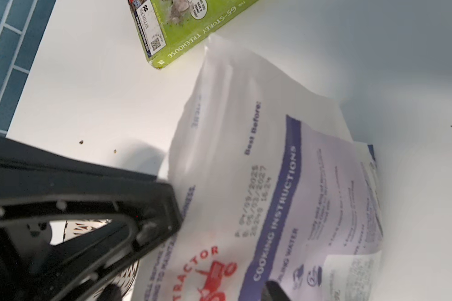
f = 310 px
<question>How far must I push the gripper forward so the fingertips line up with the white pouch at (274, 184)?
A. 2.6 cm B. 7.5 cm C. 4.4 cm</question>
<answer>A</answer>
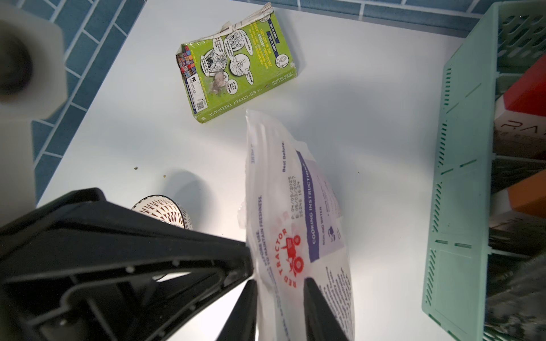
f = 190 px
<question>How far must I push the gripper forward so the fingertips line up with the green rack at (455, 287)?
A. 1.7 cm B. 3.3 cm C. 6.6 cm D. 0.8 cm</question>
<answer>C</answer>
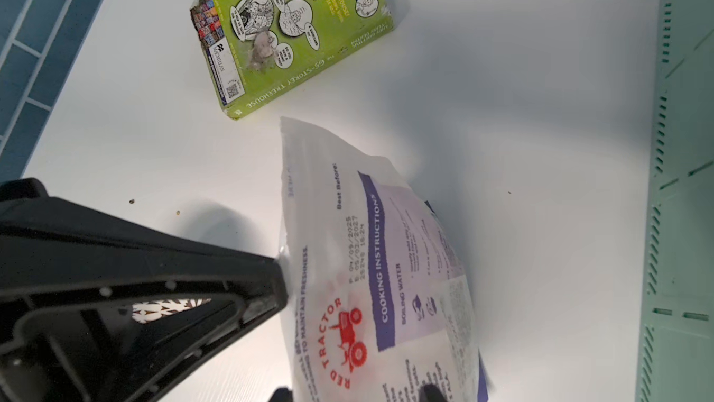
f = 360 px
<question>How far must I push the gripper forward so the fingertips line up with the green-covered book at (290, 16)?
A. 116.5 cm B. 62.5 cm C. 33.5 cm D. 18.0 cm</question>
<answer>C</answer>
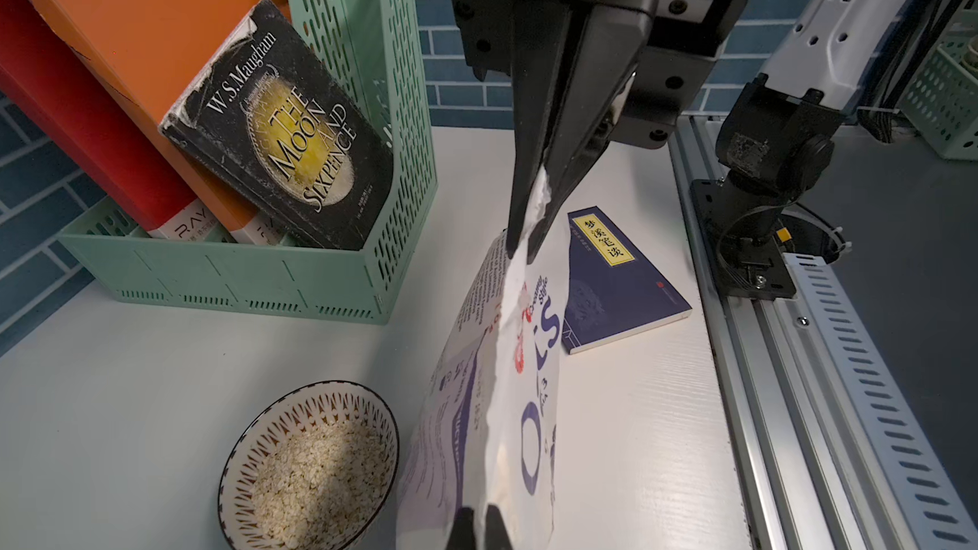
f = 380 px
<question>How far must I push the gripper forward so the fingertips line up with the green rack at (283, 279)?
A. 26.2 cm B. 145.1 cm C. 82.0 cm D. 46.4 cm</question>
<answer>A</answer>
